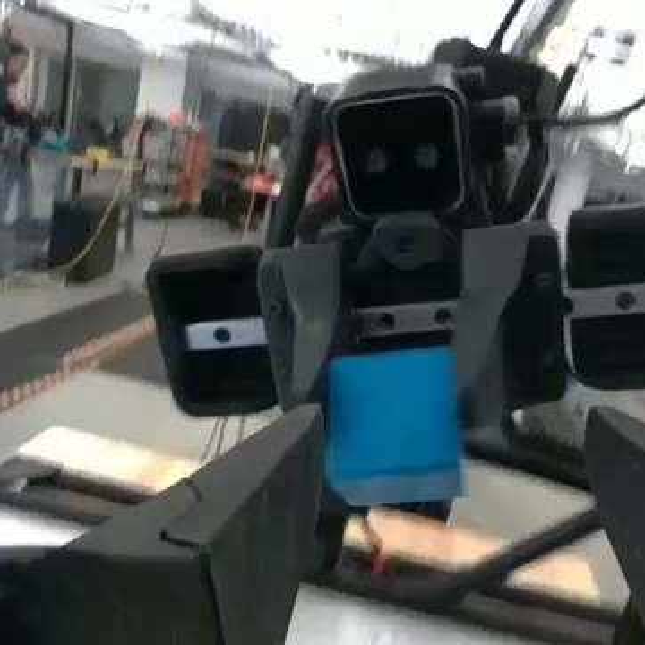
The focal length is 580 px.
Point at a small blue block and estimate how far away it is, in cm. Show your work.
Location: (393, 414)
Opposite edges: (395, 352), (395, 502)
Size in pixels = 502 - 352 = 150 px
Real size ~ 3.3 cm
Distance = focal length * real size / size in pixels = 580 * 3.3 / 150 = 12.8 cm
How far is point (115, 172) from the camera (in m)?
4.393
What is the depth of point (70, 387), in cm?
255.4
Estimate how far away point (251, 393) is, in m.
0.211
